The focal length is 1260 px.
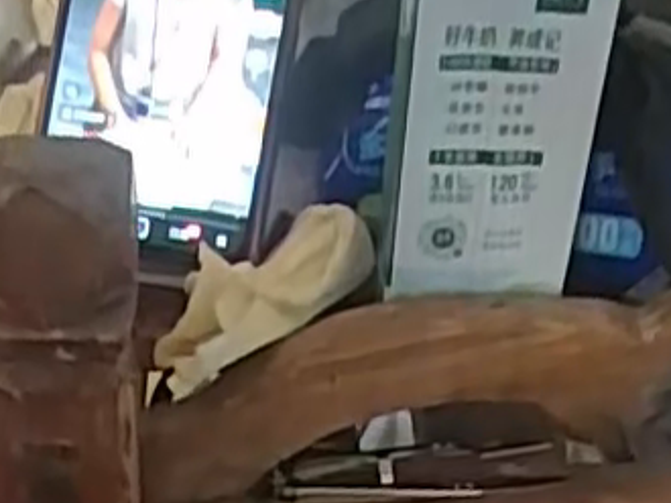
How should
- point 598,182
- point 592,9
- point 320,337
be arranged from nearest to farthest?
1. point 592,9
2. point 320,337
3. point 598,182

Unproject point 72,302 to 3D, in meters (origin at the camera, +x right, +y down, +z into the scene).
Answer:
(-0.070, 0.014, 0.335)

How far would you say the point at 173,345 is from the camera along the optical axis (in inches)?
14.64

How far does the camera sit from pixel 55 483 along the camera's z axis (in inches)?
14.26

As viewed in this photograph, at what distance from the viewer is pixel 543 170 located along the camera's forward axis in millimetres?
366

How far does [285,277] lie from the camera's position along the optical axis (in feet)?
1.282

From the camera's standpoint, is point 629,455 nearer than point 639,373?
No

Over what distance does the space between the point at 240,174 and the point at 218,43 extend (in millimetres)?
42

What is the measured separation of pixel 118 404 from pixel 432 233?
10.4 centimetres

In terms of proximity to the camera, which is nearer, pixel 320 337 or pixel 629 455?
pixel 320 337

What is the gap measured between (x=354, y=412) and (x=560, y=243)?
8.0 centimetres

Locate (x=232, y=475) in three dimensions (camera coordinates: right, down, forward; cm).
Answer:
(-3.1, 6.8, 38.2)

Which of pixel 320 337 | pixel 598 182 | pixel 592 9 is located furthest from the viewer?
pixel 598 182

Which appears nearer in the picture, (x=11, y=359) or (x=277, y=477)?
(x=11, y=359)

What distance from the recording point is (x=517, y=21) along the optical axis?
34.0 centimetres

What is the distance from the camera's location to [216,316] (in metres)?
0.361

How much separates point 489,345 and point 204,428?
0.089m

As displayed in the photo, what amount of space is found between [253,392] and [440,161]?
87 mm

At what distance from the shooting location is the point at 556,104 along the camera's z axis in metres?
0.358

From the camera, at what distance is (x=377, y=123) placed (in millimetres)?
428

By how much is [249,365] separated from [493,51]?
11.4 cm

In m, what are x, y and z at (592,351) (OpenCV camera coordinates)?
(0.077, 0.030, 0.374)

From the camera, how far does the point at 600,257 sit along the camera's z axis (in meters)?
0.429
